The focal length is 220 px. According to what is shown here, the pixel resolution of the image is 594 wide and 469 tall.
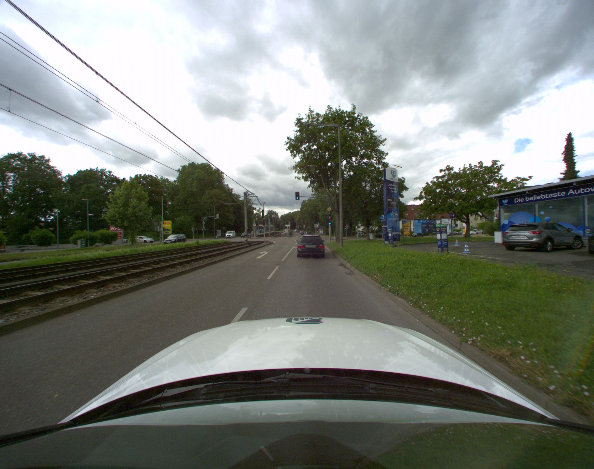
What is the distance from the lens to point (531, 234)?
1206 centimetres

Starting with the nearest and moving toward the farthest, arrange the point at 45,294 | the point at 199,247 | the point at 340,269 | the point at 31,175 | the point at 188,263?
1. the point at 45,294
2. the point at 340,269
3. the point at 188,263
4. the point at 199,247
5. the point at 31,175

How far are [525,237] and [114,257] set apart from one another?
2381 centimetres

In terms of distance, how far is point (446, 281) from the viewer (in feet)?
16.5

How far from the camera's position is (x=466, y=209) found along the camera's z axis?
25.6 m

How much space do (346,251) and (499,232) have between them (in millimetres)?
13525

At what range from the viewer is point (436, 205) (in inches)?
1183

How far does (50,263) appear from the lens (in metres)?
10.4

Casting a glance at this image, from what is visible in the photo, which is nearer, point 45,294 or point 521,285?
point 521,285

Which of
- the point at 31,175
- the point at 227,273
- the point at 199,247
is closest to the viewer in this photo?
the point at 227,273

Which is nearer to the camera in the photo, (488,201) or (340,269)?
(340,269)

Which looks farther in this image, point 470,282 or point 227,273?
point 227,273

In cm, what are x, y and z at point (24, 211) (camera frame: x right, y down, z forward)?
(-5968, -451, 4791)

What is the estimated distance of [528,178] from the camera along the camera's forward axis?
25.0 m

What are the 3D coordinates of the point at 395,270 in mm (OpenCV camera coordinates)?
(2790, 1070, 6542)

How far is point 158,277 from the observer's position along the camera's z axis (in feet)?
23.3

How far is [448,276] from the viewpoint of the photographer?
17.4 ft

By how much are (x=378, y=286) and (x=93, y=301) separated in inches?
265

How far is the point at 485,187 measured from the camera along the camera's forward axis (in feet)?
88.9

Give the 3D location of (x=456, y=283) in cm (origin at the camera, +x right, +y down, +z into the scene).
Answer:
(338, 107, 483)

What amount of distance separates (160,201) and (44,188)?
23.5 metres

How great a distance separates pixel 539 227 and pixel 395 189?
37.0 ft

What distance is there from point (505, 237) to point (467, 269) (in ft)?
35.2
